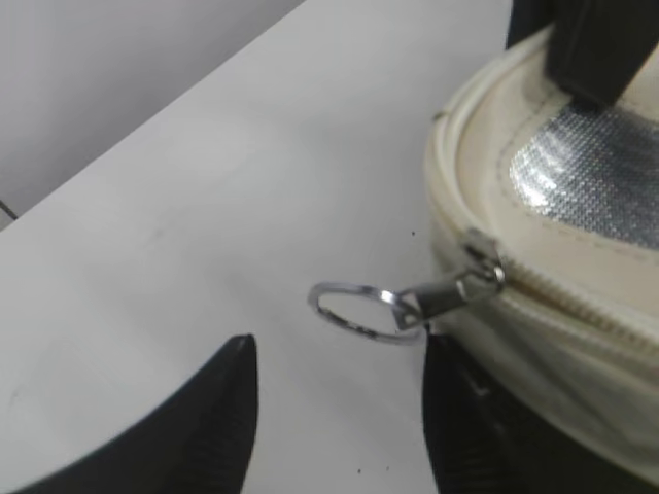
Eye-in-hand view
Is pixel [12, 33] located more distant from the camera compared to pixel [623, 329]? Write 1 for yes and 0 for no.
1
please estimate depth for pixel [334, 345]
About 24.5 cm from the camera.
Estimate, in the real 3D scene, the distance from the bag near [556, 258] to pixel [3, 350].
Just about 28.9 cm.
